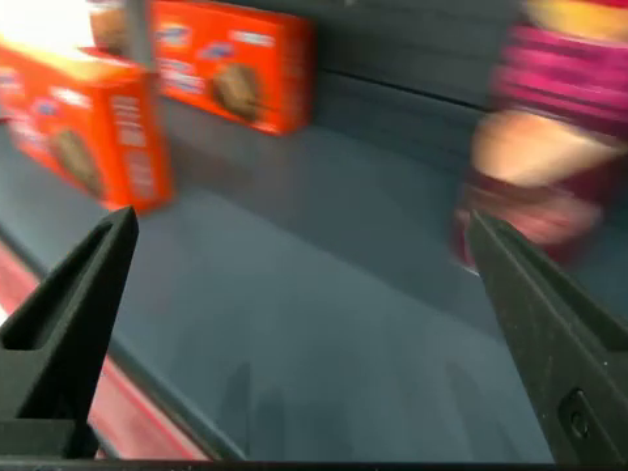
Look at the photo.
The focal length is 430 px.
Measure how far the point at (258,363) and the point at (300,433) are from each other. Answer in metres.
0.042 metres

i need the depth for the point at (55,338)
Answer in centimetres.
7.2 centimetres

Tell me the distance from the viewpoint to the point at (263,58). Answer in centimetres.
37.8 centimetres

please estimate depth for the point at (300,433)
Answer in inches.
7.8 inches

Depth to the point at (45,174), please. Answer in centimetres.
33.4 centimetres

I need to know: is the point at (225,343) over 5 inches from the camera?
Yes

